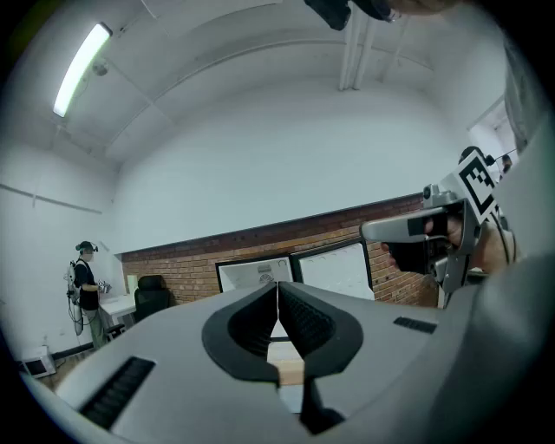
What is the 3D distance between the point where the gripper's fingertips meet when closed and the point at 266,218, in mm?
822

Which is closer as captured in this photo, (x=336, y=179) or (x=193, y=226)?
(x=336, y=179)

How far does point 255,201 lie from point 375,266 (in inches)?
41.91

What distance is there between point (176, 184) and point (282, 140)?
1106mm

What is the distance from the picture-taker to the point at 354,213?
96.3 centimetres

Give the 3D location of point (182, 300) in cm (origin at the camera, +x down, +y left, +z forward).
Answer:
(86.4, 101.2, 109.0)

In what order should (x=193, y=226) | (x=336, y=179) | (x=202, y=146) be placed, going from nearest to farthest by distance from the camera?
(x=336, y=179)
(x=193, y=226)
(x=202, y=146)

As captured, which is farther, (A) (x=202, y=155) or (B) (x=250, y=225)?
(A) (x=202, y=155)

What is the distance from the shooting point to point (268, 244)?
1.037 m

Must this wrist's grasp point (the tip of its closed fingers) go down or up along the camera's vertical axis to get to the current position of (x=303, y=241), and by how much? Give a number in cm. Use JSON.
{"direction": "down", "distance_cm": 11.4}

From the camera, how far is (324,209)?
0.873m

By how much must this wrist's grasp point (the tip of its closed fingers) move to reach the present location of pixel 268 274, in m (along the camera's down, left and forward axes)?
(0.292, 0.063, 0.680)

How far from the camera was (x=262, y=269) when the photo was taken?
0.802 meters

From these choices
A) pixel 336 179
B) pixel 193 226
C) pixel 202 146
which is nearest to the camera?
pixel 336 179

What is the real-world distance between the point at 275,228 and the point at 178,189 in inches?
40.57

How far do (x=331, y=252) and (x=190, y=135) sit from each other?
1.782 m

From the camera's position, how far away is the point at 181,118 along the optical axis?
1.270m

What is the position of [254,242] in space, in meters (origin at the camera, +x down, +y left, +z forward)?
(0.184, 0.186, 1.057)

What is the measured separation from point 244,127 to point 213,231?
39.05 inches

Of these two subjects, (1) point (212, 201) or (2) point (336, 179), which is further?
(1) point (212, 201)

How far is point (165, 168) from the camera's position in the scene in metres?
1.177

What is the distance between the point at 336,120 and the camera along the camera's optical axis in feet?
3.086

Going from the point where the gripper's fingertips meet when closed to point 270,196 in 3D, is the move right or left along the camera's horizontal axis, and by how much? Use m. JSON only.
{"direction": "left", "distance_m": 0.053}

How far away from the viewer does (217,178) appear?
103.5 cm

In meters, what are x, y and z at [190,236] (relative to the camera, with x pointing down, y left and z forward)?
(0.141, 0.748, 1.005)

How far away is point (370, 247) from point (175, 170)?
1972 mm

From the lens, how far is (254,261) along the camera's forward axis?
0.610 metres
